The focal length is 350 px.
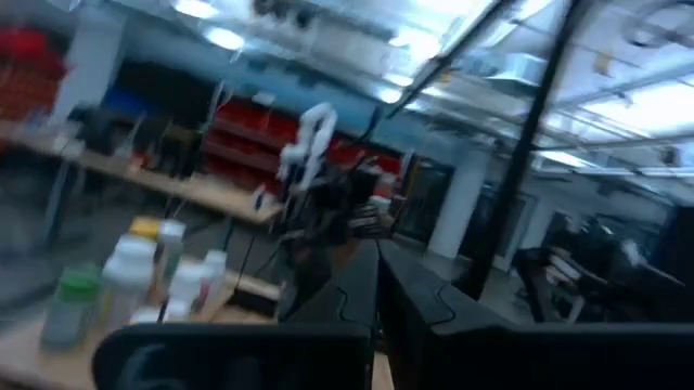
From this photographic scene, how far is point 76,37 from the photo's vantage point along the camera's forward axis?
437.9 cm

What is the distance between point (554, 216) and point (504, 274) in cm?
113.4

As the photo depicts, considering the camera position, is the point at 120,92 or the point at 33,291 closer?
the point at 33,291

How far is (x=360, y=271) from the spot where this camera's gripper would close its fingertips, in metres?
0.029

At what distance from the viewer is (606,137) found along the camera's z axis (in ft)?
13.298

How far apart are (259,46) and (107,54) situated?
1965 mm

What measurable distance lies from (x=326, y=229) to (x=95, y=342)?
1.168 ft

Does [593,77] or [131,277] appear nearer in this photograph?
[131,277]

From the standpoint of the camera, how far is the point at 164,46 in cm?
470.9

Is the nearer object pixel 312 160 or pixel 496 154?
pixel 312 160

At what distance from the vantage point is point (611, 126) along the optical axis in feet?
12.840

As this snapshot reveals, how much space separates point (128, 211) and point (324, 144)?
2.508m

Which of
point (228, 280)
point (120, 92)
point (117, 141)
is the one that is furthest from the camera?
point (120, 92)

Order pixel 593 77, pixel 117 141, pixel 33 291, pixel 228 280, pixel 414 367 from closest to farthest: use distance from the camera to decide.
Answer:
pixel 414 367
pixel 228 280
pixel 33 291
pixel 117 141
pixel 593 77

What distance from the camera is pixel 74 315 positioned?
440 millimetres

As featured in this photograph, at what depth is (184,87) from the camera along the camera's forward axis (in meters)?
4.766

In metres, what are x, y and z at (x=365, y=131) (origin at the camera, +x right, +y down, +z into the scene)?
(0.230, -0.913, 4.794)

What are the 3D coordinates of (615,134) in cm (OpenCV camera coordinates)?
(304.8, -73.0, 397.8)

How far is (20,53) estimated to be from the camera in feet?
11.368

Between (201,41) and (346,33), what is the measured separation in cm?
200.6

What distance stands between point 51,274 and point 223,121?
115.56 inches

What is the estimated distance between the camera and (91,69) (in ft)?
14.554

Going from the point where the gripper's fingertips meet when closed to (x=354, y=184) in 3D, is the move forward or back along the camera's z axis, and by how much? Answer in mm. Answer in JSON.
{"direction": "forward", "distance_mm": 525}

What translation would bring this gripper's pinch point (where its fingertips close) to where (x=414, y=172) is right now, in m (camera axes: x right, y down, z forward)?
(0.886, -0.372, 4.694)

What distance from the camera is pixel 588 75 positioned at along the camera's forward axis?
343.0 cm

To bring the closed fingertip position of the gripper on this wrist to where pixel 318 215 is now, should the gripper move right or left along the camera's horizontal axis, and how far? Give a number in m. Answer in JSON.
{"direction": "left", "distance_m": 0.062}

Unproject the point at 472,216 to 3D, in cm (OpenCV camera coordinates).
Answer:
(166.6, 23.7, 474.7)
